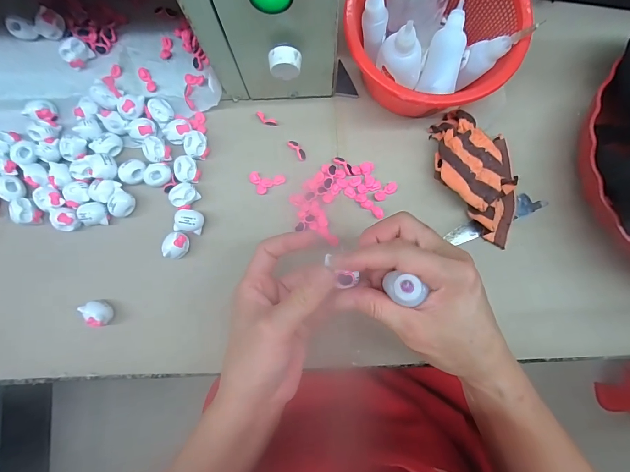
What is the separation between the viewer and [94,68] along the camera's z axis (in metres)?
0.333

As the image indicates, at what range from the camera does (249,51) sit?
273 mm

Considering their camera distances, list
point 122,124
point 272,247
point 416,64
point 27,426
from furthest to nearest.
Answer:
point 27,426
point 122,124
point 416,64
point 272,247

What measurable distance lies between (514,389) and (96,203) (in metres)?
0.374

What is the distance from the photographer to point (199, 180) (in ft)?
1.091

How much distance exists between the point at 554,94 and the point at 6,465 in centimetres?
138.9

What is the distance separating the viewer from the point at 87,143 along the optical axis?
12.77 inches

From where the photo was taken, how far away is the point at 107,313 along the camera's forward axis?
310 mm

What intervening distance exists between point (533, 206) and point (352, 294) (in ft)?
0.743

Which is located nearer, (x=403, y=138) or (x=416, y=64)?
(x=416, y=64)

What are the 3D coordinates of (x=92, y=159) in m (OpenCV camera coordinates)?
(-0.204, -0.070, 0.308)

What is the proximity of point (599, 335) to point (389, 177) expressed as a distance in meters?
0.268

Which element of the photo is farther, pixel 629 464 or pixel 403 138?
pixel 629 464

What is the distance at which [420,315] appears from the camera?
8.18 inches

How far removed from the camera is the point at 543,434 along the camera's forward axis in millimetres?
236

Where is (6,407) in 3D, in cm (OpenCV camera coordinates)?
(-79.4, 44.2, 86.4)

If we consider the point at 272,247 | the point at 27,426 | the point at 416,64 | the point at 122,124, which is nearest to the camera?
the point at 272,247

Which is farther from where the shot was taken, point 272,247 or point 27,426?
point 27,426

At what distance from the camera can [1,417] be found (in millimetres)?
852

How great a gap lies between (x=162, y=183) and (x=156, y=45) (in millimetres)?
139

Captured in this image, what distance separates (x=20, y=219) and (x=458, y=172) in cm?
40.8

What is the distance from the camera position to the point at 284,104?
1.112 feet

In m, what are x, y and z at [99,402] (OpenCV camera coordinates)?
(-0.663, 0.512, 1.033)
